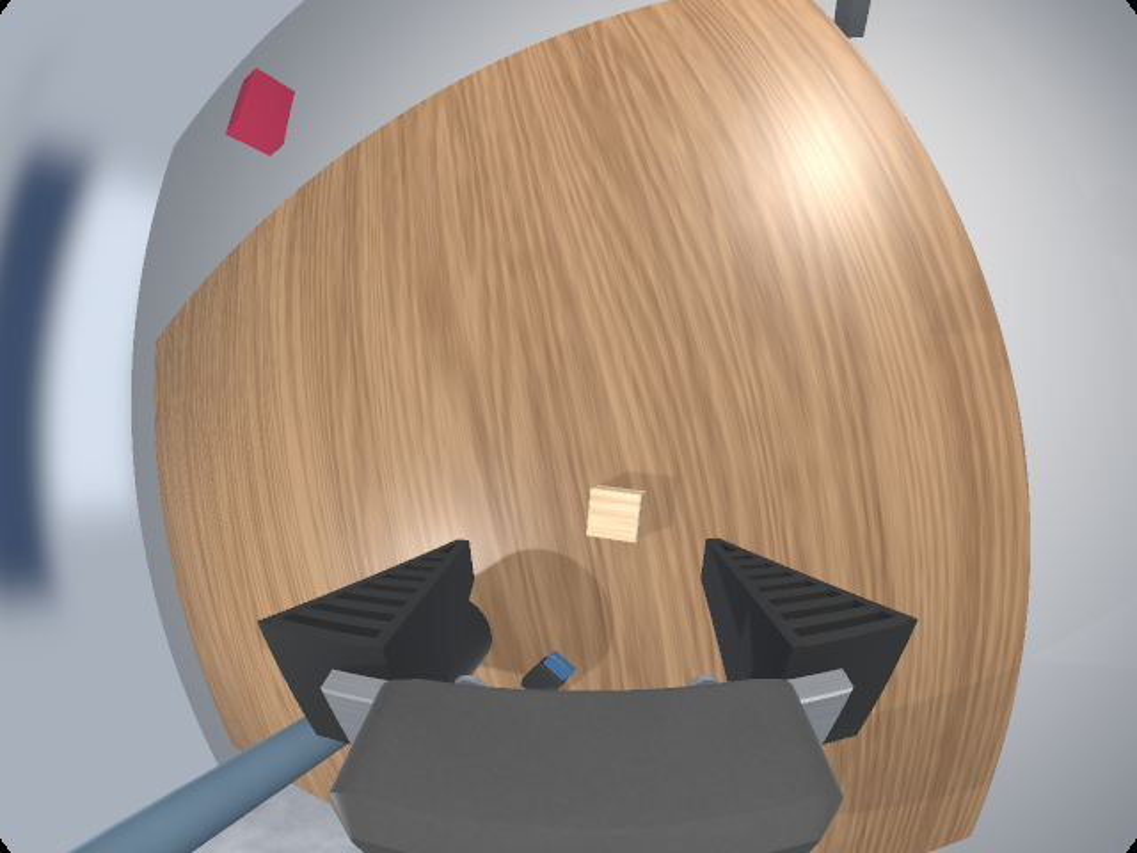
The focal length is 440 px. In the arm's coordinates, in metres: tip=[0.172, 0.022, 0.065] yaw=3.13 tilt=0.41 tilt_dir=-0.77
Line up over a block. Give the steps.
Block: at (615, 514)
Spot straight below the gripper: (658, 496)
Gap right in the image ~ -0.021 m
Gap up in the image ~ -0.008 m
Image right, in the arm's axes = (cos(yaw), sin(yaw)) = (cos(3.13), sin(3.13)) = (-1.000, 0.012)
Image up, in the arm's axes = (-sin(yaw), cos(yaw)) = (-0.012, -1.000)
Move = gap right * image right + gap up * image up = -0.021 * (-1.000, 0.012) + (-0.008) * (-0.012, -1.000) = (0.021, 0.008) m
Goal = tip + move = (0.172, 0.022) + (0.021, 0.008) = (0.193, 0.030) m
Length of the move = sqrt(0.021**2 + 0.008**2) = 0.022 m
Lined up before the move (within 0.02 m)? 0.022 >= 0.02, so no
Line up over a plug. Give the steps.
Plug: at (548, 674)
Spot straight below the gripper: (658, 496)
Gap right in the image ~ -0.066 m
Gap up in the image ~ -0.122 m
Image right, in the arm's axes = (cos(yaw), sin(yaw)) = (cos(3.13), sin(3.13)) = (-1.000, 0.012)
Image up, in the arm's axes = (-sin(yaw), cos(yaw)) = (-0.012, -1.000)
Move = gap right * image right + gap up * image up = -0.066 * (-1.000, 0.012) + (-0.122) * (-0.012, -1.000) = (0.067, 0.121) m
Goal = tip + move = (0.172, 0.022) + (0.067, 0.121) = (0.239, 0.143) m
Length of the move = sqrt(0.067**2 + 0.121**2) = 0.138 m
Lined up before the move (within 0.02 m)? 0.138 >= 0.02, so no
